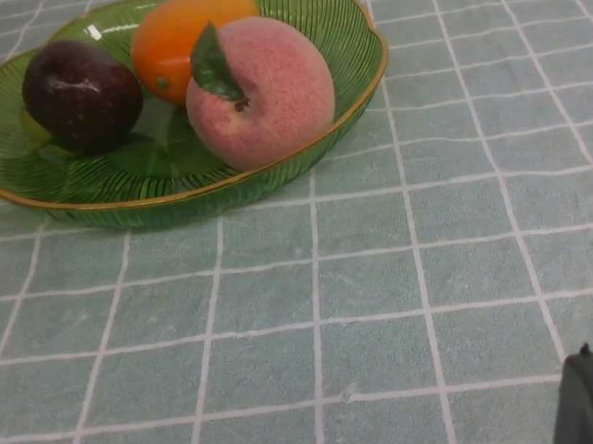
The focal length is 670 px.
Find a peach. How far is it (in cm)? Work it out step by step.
Location: (257, 126)
Opposite edges: (192, 125), (320, 54)
Apparent size = √((320 - 192)² + (125 - 54)²) = 146 px
Real size ≈ 7.3 cm
Distance from the camera = focal length · real size / apparent size = 670 · 7.3 / 146 = 33.5 cm
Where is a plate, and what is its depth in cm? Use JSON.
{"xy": [149, 185], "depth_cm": 37.3}
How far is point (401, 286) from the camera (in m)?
0.29
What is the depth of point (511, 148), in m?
0.35
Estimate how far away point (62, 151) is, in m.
0.40
